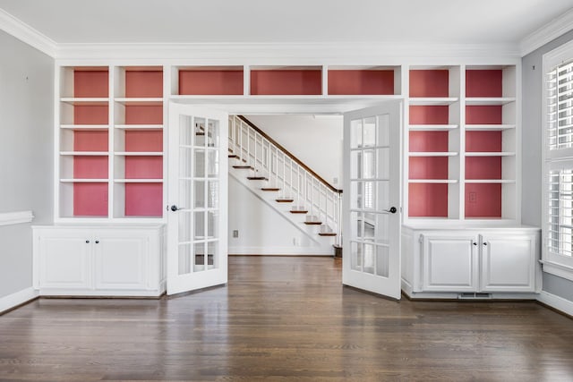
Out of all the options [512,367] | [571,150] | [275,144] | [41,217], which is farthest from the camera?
[275,144]

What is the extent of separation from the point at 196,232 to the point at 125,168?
4.17ft

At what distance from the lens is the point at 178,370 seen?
2.43 m

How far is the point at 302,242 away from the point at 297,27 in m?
3.95

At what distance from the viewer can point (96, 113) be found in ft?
14.8

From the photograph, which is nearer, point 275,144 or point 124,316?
point 124,316

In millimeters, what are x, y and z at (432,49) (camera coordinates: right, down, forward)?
(1721, -1663, 4207)

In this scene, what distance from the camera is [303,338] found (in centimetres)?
294

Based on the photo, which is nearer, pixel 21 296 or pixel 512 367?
pixel 512 367

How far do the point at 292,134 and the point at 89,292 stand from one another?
209 inches

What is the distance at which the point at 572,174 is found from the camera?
3402 millimetres

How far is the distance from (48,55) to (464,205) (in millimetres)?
5215

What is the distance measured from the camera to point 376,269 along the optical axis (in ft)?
13.7

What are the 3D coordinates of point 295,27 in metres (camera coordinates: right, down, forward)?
(0.10, -1.72, 3.75)

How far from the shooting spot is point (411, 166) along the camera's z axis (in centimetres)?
446

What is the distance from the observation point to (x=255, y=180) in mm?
6707

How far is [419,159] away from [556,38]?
180cm

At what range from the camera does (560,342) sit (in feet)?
9.57

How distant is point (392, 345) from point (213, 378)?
1400 mm

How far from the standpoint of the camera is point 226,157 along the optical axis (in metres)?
4.50

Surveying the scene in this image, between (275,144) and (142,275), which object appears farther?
(275,144)

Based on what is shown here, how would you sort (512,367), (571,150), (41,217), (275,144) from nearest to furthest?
(512,367) → (571,150) → (41,217) → (275,144)

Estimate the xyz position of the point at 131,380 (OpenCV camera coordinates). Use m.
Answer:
(-1.00, 1.22, 2.30)
